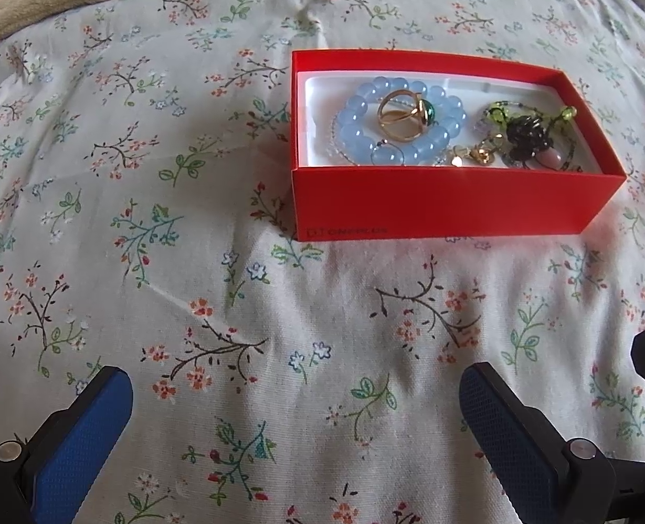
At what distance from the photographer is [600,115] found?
0.818 feet

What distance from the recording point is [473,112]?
20.1cm

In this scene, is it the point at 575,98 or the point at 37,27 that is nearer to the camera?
the point at 575,98

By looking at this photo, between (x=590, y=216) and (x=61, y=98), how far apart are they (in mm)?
447

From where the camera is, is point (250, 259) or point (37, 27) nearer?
point (250, 259)

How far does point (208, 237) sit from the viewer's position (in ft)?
0.645

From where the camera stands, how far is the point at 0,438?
0.461 ft

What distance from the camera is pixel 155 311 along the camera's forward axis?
18.0 cm

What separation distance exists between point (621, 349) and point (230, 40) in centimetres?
36.1

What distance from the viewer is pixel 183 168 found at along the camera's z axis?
8.54 inches

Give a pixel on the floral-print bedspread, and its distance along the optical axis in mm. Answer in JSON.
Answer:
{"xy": [139, 221], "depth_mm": 202}

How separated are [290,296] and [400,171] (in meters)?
0.079

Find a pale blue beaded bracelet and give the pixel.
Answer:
(352, 128)

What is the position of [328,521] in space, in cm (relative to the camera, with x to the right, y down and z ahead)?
(0.4, 11.1, 13.8)

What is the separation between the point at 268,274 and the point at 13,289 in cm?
17.0

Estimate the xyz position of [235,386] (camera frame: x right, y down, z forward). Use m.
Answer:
(-0.039, 0.057, 0.165)

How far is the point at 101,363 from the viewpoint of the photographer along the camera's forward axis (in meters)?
0.165

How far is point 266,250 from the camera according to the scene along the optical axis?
0.193 m

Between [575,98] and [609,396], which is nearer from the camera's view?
[609,396]
